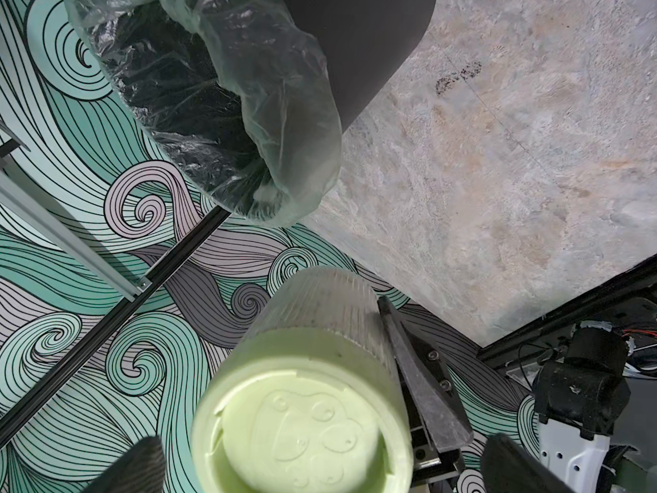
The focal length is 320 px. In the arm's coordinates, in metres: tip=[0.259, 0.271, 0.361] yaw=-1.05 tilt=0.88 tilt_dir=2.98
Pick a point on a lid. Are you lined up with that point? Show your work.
Lid: pixel (302, 452)
Spot straight below the gripper: (360, 388)
Error right in the image ≈ -0.004 m
Error up in the image ≈ -0.029 m
Image right, in the arm's axes = (cos(yaw), sin(yaw)) = (cos(-1.05), sin(-1.05)) = (0.498, -0.867)
Image up, in the arm's axes = (-sin(yaw), cos(yaw)) = (0.867, 0.498)
Move = error right × image right + error up × image up = -0.004 × (0.498, -0.867) + (-0.029) × (0.867, 0.498) = (-0.027, -0.011) m
New position = tip + move = (0.259, 0.271) + (-0.027, -0.011) = (0.232, 0.260) m
Distance to move = √((-0.027)² + (-0.011)²) = 0.029 m
Lined up (within 0.02 m)? 0.029 ≥ 0.02, so no
